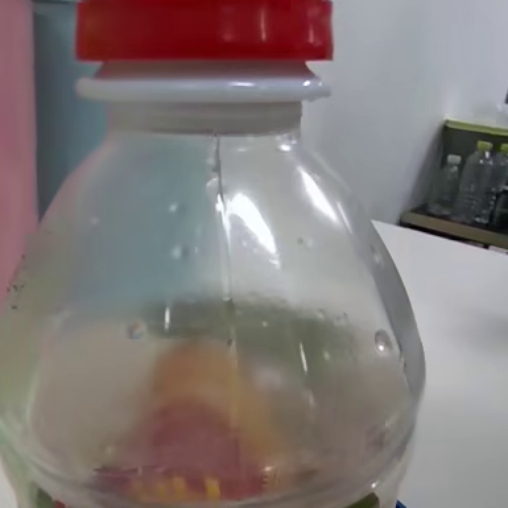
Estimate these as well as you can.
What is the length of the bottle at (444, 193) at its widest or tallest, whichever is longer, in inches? 6.4 inches
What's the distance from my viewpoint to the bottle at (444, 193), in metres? 1.413 metres
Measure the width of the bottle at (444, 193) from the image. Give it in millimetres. 66 millimetres
